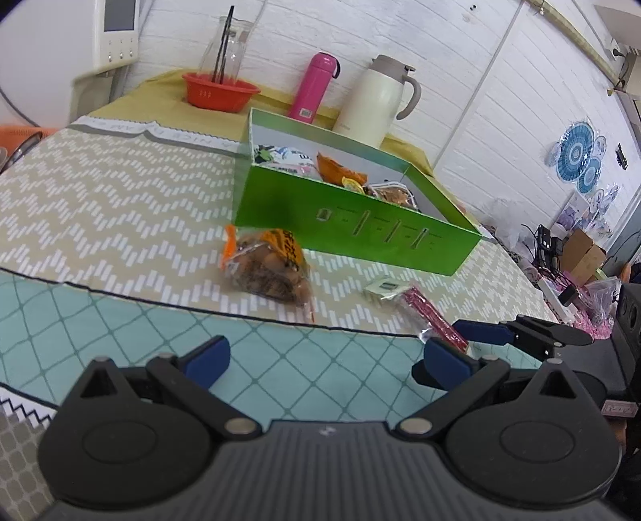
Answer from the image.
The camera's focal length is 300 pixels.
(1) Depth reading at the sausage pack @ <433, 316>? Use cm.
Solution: 25.5 cm from the camera.
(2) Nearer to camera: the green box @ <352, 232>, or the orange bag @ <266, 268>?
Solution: The orange bag is the nearer one.
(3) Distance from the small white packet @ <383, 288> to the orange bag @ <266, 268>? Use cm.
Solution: Just about 12.1 cm.
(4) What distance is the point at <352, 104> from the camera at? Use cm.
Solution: Close to 66.0 cm.
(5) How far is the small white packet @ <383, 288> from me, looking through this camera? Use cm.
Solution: Maybe 27.0 cm.
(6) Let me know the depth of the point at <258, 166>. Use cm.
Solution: 21.2 cm or so.
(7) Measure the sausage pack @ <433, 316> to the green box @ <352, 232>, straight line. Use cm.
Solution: 10.8 cm or so.
